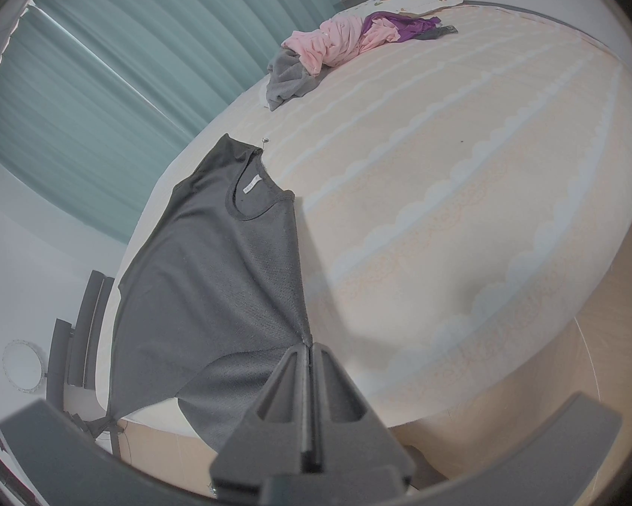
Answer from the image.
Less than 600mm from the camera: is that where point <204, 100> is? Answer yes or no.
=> no
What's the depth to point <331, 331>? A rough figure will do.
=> Roughly 124mm from the viewpoint.
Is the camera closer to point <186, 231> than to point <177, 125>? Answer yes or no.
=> yes
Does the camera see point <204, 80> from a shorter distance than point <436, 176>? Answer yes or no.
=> no
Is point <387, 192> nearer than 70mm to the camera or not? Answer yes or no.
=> no
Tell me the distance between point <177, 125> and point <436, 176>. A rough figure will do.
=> Estimated: 1807mm.
